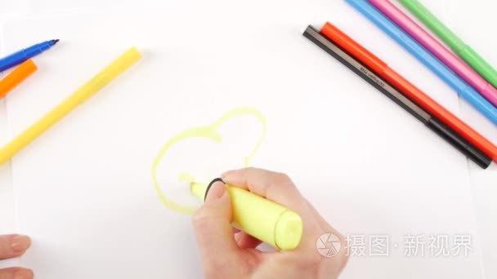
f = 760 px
### Do you think the black felt-tip pen at pixel (400, 98) or the red pen cap at pixel (353, 48) is bigger in real life?
A: the red pen cap
B: the black felt-tip pen
B

### If I'm looking through this camera, how far away is the black felt-tip pen at pixel (400, 98)?
A: 103.1 cm
B: 56.5 cm
C: 343.6 cm
D: 188.2 cm
B

### Determine whether the yellow felt-tip pen at pixel (260, 216) is wider than 5.8 cm.
A: No
B: Yes
A

### Ignore everything else; how wide is the red pen cap at pixel (353, 48) (centimeters)?
1.0 cm

### the black felt-tip pen at pixel (400, 98), width
In centimeters, please.
0.8 cm

